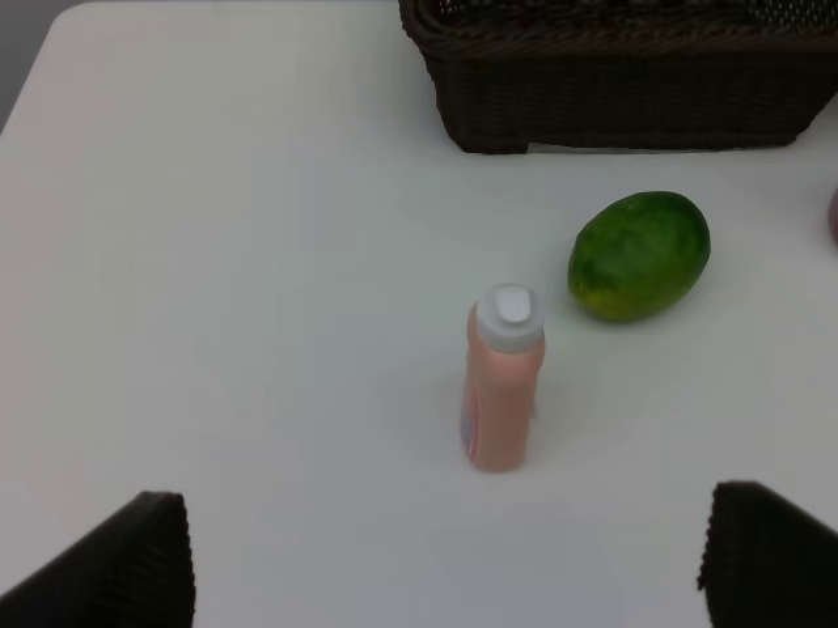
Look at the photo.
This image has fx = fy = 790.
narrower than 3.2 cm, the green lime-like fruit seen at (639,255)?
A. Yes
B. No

B.

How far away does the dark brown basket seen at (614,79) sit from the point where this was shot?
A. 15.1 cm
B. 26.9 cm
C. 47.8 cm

C.

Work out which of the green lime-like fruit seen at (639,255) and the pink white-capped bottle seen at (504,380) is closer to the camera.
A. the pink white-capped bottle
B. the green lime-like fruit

A.

